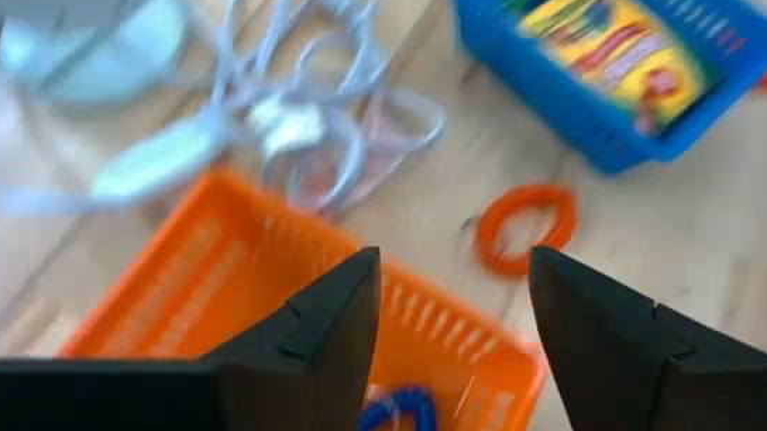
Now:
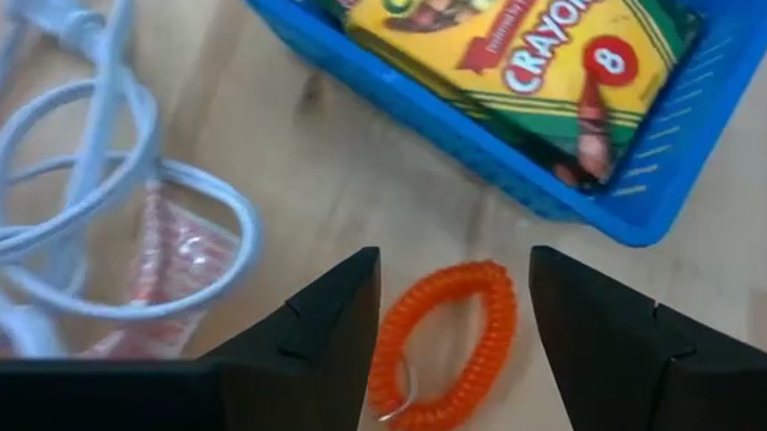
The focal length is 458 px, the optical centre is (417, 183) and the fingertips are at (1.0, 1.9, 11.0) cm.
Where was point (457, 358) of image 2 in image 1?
[534, 238]
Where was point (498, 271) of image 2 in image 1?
[569, 196]
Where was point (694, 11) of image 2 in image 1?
[719, 71]
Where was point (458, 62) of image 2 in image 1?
[573, 64]
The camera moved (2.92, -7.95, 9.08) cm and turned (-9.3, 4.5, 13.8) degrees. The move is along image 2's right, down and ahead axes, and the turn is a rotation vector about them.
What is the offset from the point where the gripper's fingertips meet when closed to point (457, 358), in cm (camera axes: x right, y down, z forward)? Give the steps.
In image 1: (534, 238)
Lens distortion: small
Corrected for the turn = (534, 238) rotated by (9.3, -4.5, -13.8) degrees = (497, 139)
Shift in y = 139 - 358 = -219 px
Pixels from centre = 139 - 183 = -44 px
Depth = (focal length * move down - pixels from centre * move ahead) / shift = (458 * (-7.95) - (-44) * 9.08) / (-219) = (-3641.1 - (-399.52)) / (-219) = -3241.58 / (-219) = 14.8 cm
Right of the camera = (x - centre x) * depth / focal length = (457 - 417) * 14.8 / 458 = 1.3 cm
Down from the camera = (y - centre y) * depth / focal length = (358 - 183) * 14.8 / 458 = 5.7 cm
From the fingertips = (right, down, depth) - fingertips = (1.3, 5.7, 14.8) - (1.0, 1.9, 11.0) = (0.3, 3.8, 3.8) cm
Between the fingers? no
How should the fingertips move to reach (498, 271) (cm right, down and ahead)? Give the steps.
In image 1: (569, 196)
Lens distortion: small
Corrected for the turn = (569, 196) rotated by (9.3, -4.5, -13.8) degrees = (522, 90)
Shift in y = 90 - 271 = -181 px
Pixels from centre = 90 - 183 = -93 px
Depth = (focal length * move down - pixels from centre * move ahead) / shift = (458 * (-7.95) - (-93) * 9.08) / (-181) = (-3641.1 - (-844.44)) / (-181) = -2796.66 / (-181) = 15.5 cm
Right of the camera = (x - centre x) * depth / focal length = (498 - 417) * 15.5 / 458 = 2.7 cm
Down from the camera = (y - centre y) * depth / focal length = (271 - 183) * 15.5 / 458 = 3.0 cm
From the fingertips = (right, down, depth) - fingertips = (2.7, 3.0, 15.5) - (1.0, 1.9, 11.0) = (1.7, 1.1, 4.5) cm
Between the fingers? no
